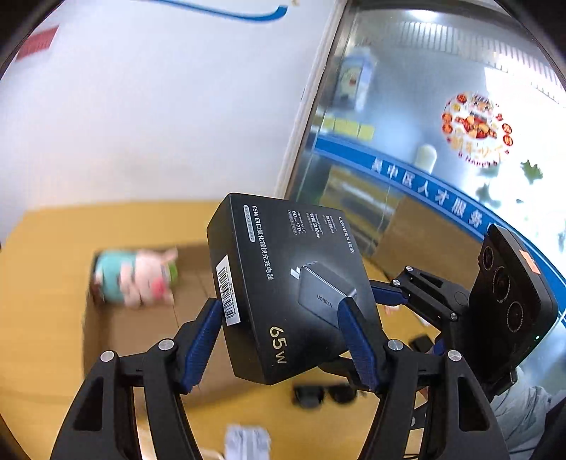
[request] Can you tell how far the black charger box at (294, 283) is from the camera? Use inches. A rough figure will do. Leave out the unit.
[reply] 4
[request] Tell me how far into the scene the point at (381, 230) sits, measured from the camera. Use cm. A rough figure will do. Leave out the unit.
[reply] 87
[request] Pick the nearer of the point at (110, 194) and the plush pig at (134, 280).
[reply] plush pig at (134, 280)
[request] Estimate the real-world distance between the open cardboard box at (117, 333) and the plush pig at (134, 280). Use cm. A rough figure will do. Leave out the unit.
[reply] 12
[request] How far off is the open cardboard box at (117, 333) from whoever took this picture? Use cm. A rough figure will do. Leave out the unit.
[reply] 31
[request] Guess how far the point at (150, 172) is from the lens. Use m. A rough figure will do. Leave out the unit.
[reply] 0.78
